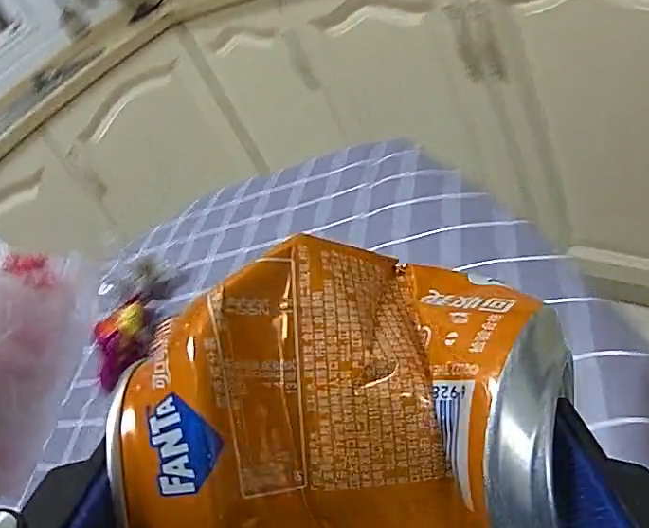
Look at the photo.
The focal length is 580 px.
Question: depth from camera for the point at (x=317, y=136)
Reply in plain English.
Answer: The camera is 131.2 cm from the point at (x=317, y=136).

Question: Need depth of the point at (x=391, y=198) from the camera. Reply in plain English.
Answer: About 41.1 cm from the camera.

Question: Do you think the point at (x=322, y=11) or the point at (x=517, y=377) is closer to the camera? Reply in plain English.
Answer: The point at (x=517, y=377) is nearer.

